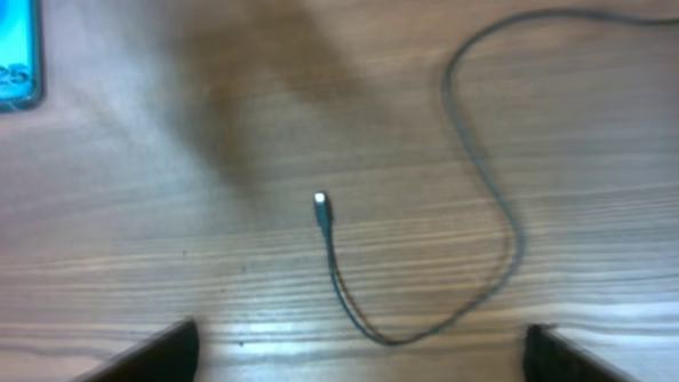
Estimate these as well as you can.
Input: Sideways adjustment for the phone @ (21,68)? Roughly is fine.
Output: 321 mm to the left
Input: If the hand keeps moving straight where it points, how far until the fingertips are level with the phone @ (21,68)? Roughly is fine.
Output: 292 mm
